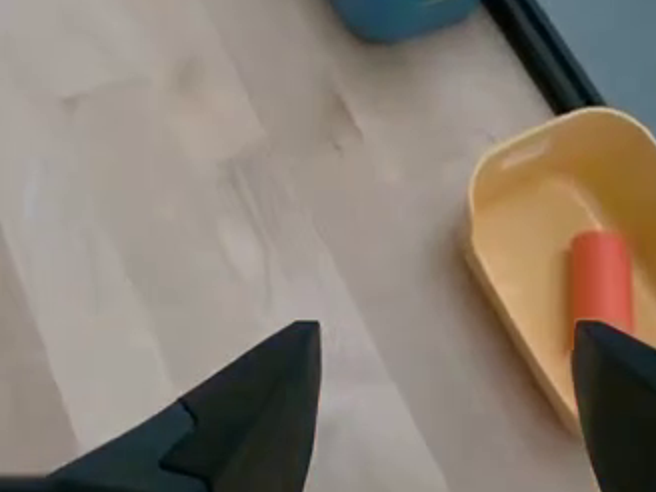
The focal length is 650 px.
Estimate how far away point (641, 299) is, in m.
0.345
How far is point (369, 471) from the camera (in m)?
0.298
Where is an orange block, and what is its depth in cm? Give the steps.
Location: (601, 279)
Edges: (569, 281), (633, 281)
Size in pixels = 633 - 569 = 64 px
Real size ≈ 3.1 cm
Depth = focal length * real size / size in pixels = 650 * 3.1 / 64 = 31.5 cm
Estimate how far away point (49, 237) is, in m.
0.314
